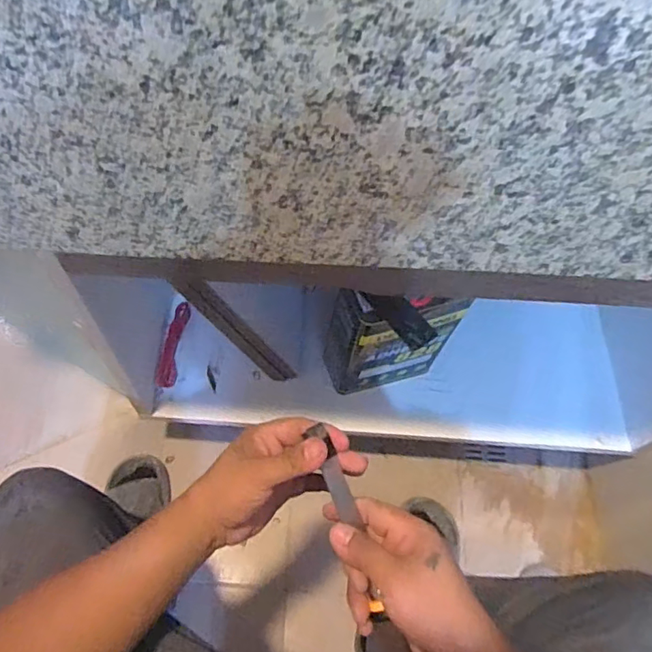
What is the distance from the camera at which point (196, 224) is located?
1.265 ft

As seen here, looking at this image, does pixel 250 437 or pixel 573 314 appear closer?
pixel 250 437

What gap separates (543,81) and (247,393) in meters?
0.694

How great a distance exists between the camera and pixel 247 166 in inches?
13.27

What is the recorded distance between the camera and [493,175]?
1.142 ft

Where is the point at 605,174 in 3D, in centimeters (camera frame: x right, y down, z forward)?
(16.1, -8.8, 35.0)

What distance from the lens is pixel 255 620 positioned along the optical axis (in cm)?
87.5

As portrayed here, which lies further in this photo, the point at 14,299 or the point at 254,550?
the point at 14,299

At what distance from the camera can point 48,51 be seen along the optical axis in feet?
0.872

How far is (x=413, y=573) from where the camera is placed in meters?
0.382

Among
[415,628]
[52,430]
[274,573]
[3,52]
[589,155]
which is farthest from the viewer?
[52,430]

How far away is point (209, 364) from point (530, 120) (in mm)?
694

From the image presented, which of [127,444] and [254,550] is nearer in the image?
[254,550]

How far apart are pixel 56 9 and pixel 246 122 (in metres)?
0.108

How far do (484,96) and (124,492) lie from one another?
2.865ft

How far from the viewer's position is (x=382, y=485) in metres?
1.010

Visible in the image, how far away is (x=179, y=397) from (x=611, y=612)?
2.116ft

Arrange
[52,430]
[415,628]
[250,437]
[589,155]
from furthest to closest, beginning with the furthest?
[52,430] > [250,437] > [415,628] > [589,155]

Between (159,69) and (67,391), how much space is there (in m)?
0.942

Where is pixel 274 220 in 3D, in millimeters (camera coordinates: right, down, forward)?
(-39, -74, 382)

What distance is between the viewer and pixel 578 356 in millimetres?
957

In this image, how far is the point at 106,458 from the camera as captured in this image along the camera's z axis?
3.412 ft

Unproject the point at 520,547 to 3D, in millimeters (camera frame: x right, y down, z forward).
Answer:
(327, 385, 976)
